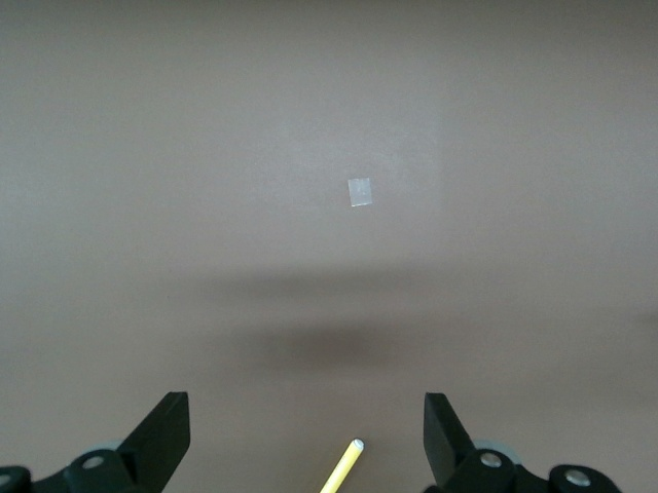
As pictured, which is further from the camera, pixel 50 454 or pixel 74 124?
pixel 50 454

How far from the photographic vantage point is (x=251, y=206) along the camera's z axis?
44.8 cm

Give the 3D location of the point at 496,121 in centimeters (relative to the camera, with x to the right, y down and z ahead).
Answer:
(18.1, -14.3, 43.7)

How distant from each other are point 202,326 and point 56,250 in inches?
7.41

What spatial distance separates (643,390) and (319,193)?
0.445m

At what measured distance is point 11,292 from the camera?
459 mm

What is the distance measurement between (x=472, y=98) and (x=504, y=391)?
34.0 cm

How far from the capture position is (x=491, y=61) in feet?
1.413

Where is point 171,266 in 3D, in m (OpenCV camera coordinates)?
(-0.184, 0.018, 0.455)

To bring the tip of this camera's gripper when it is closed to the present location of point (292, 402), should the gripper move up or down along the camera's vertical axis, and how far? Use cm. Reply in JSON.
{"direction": "down", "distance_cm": 11.7}

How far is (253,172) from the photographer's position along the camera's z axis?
1.456ft

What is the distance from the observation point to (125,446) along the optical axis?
11.6 centimetres

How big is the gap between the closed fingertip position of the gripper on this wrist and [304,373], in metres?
0.315

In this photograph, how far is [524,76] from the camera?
432 mm

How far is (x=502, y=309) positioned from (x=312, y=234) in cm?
23.5

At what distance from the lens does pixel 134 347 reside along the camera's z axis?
1.526 feet

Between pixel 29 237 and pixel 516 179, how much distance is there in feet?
1.827

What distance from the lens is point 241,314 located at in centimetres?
46.1

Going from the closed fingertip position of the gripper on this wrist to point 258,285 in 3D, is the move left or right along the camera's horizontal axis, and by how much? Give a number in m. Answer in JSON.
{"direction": "left", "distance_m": 0.074}

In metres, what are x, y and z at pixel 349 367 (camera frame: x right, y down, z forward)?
(0.020, 0.136, 0.466)

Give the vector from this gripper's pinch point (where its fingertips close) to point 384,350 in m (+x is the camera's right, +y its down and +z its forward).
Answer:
(0.071, 0.054, 0.300)

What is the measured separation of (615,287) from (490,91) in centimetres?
26.5

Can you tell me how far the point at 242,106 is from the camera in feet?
1.432

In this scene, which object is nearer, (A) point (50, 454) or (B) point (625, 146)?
(B) point (625, 146)
